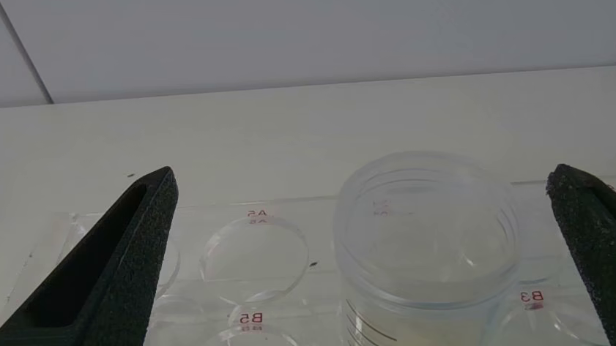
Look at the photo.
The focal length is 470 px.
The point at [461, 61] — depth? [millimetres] 327 mm
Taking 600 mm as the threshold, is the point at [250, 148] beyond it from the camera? nope
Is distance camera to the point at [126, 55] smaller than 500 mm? yep
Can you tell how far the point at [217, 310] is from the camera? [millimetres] 209 mm
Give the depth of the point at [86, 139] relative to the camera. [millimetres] 307 mm
